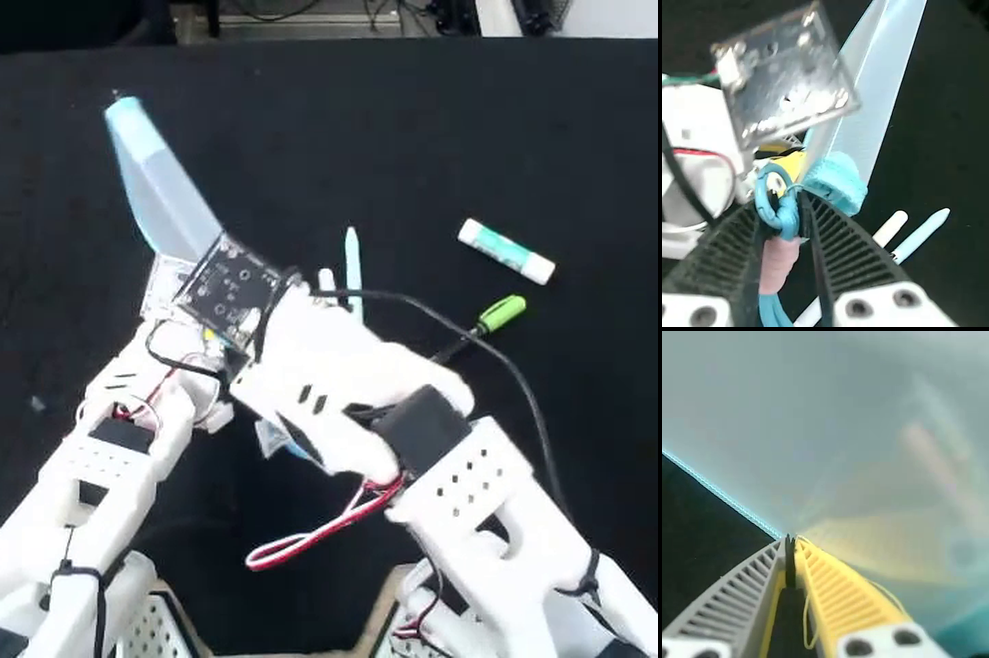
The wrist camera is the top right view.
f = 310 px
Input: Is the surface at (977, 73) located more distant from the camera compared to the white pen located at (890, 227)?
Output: yes
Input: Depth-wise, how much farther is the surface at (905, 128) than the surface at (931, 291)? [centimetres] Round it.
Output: about 5 cm
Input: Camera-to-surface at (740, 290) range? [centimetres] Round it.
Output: about 8 cm
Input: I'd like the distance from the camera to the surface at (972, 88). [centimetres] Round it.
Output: about 36 cm
